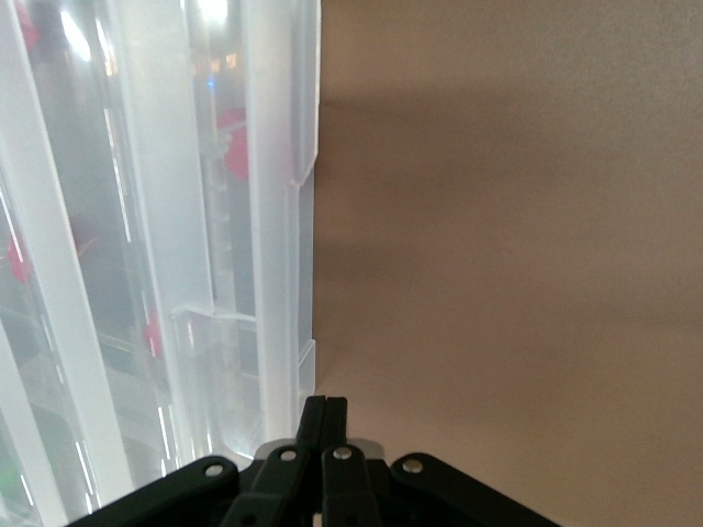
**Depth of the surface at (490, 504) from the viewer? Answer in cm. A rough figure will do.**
Close to 9 cm.

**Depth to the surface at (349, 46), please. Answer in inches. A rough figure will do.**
Maybe 10 in.

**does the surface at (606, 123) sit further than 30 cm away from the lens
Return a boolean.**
false

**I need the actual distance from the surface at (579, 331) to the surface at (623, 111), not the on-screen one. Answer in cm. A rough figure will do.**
Approximately 14 cm.

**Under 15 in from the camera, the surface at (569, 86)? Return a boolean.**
true

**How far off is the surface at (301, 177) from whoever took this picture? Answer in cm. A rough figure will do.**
About 30 cm from the camera.

